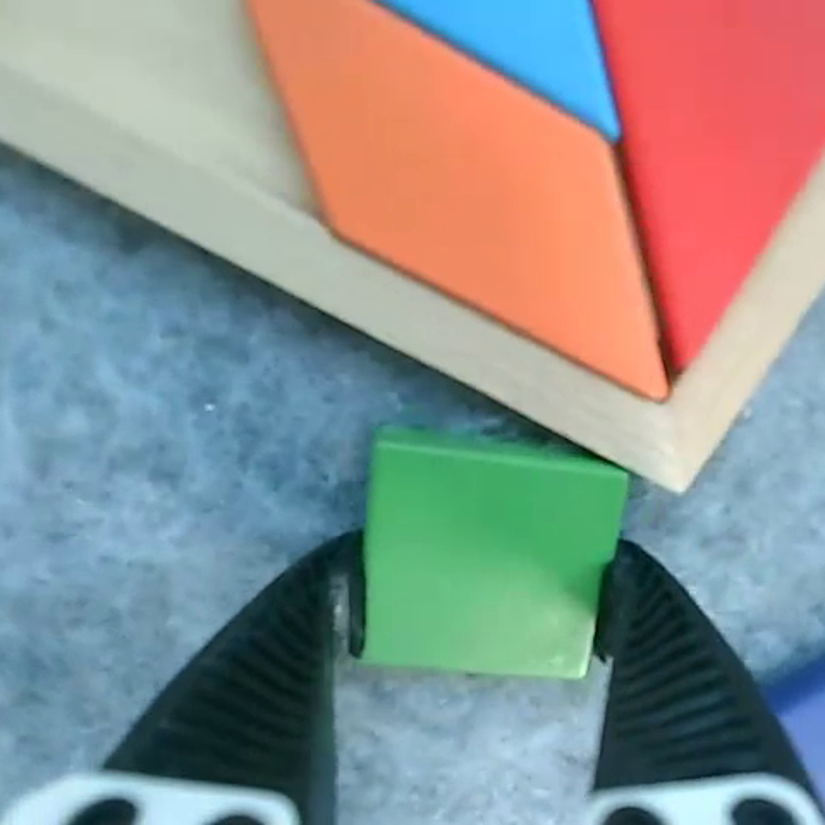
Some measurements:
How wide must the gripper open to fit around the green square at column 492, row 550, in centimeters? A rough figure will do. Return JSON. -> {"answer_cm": 3}
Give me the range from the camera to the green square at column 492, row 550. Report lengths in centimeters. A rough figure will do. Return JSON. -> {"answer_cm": 11}
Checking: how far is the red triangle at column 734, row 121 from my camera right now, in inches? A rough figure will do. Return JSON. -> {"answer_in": 4}
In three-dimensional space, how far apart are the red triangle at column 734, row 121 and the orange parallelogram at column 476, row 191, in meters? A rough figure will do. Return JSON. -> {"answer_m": 0.03}
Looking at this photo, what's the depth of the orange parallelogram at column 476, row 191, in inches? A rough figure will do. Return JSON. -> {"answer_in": 4}
